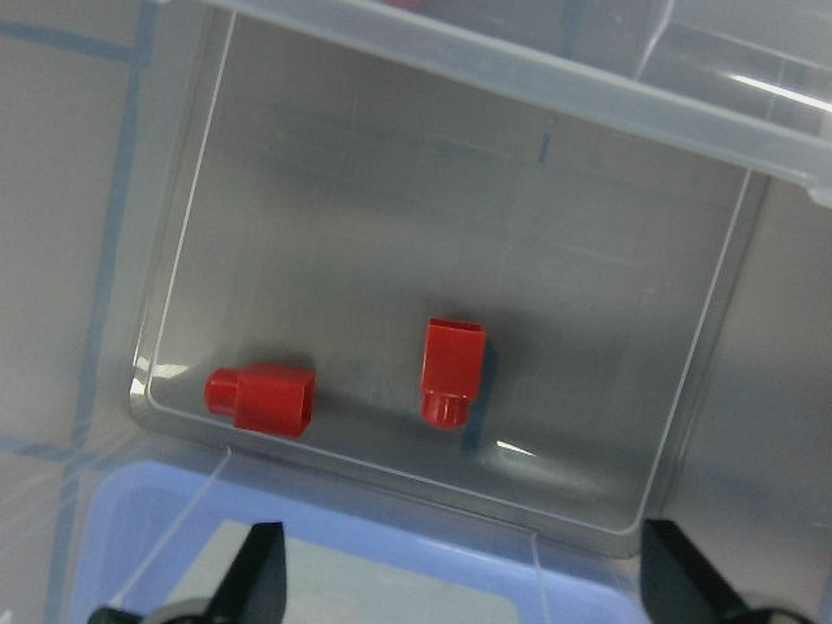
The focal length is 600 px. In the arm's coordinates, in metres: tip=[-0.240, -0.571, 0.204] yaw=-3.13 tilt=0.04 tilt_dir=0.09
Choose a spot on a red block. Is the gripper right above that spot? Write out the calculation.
Red block: pixel (267, 399)
Where the gripper would land: (454, 389)
Offset right in the picture ≈ -0.102 m
Offset up in the picture ≈ -0.007 m
Picture right, in the arm's axes = (cos(yaw), sin(yaw)) = (cos(-3.13), sin(-3.13)) = (-1.000, -0.012)
Picture up, in the arm's axes = (-sin(yaw), cos(yaw)) = (0.012, -1.000)
Move = offset right · picture right + offset up · picture up = -0.102 · (-1.000, -0.012) + (-0.007) · (0.012, -1.000) = (0.102, 0.008) m
Target = tip + move = (-0.240, -0.571) + (0.102, 0.008) = (-0.138, -0.563) m
Distance to move = √(0.102² + 0.008²) = 0.102 m
Lined up (within 0.02 m)? 0.102 ≥ 0.02, so no
